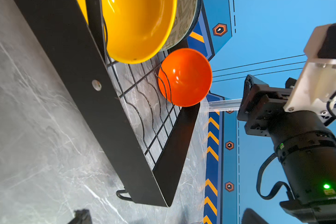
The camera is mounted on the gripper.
Query: How far would the fingers have to move in a straight line to touch the orange bowl at x=184, y=77? (Unit: m)
Result: 0.291
